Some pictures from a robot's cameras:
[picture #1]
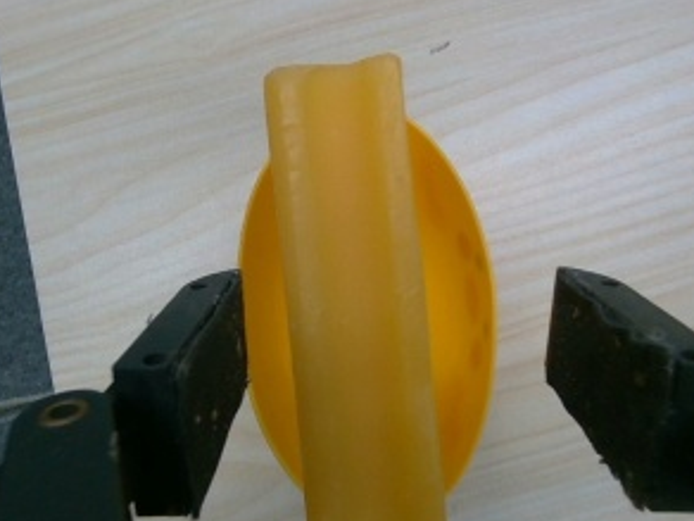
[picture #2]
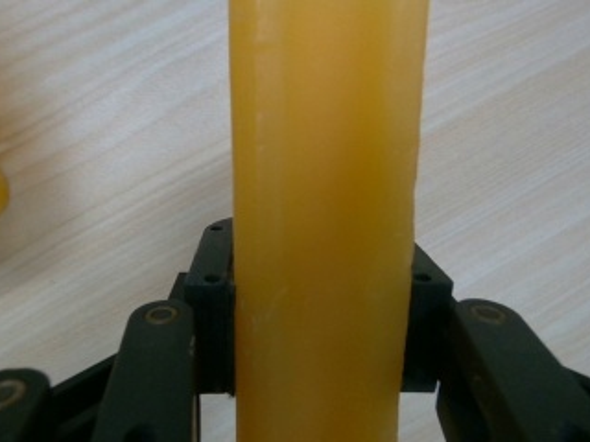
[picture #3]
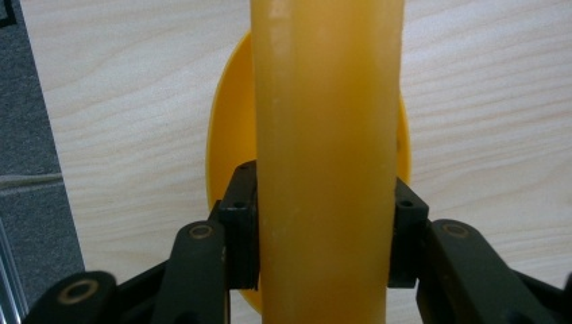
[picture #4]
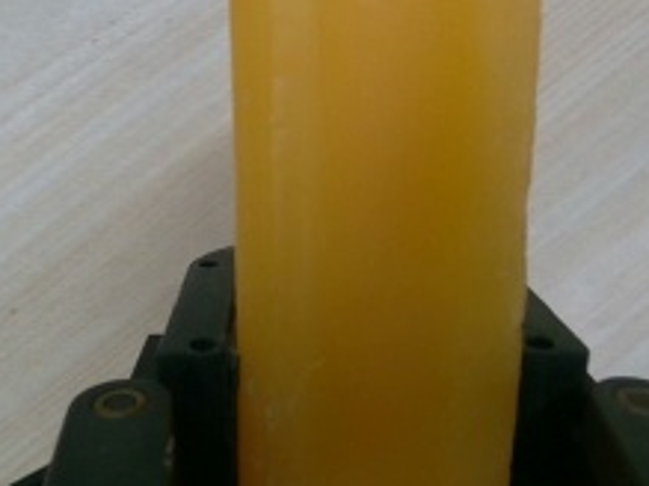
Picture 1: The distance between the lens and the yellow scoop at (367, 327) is 105 millimeters.
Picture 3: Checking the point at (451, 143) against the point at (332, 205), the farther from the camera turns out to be the point at (451, 143).
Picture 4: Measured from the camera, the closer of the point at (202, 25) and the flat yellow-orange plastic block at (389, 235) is the flat yellow-orange plastic block at (389, 235).
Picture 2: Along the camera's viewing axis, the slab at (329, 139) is 62 millimeters out.
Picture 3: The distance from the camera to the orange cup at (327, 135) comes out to 62 millimeters.
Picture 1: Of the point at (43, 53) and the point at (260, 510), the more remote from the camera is the point at (43, 53).
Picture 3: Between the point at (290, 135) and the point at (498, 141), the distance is 163 millimeters.
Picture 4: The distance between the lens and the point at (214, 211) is 174 millimeters.
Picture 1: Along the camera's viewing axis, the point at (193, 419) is 73 millimeters out.
